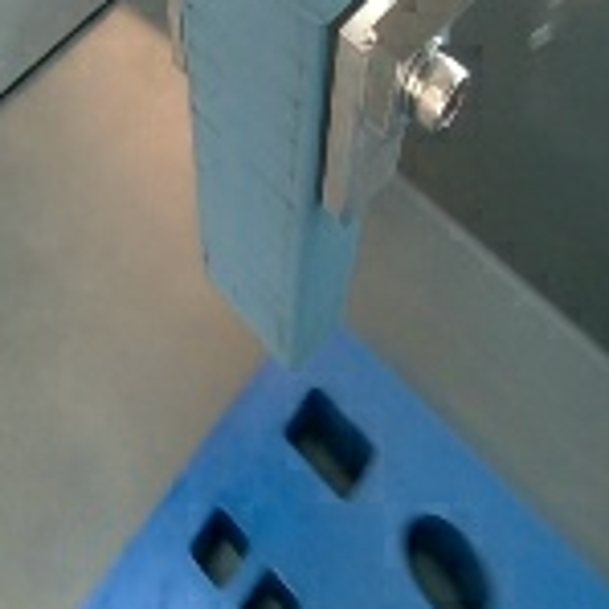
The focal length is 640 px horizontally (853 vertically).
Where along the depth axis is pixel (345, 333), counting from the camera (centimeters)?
36.2 centimeters
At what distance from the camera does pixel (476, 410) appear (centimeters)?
40.6 centimeters
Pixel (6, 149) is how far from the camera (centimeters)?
45.9 centimeters
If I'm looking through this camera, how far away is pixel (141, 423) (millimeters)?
388 millimeters
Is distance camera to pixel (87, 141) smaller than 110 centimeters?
yes
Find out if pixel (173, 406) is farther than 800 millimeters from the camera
no
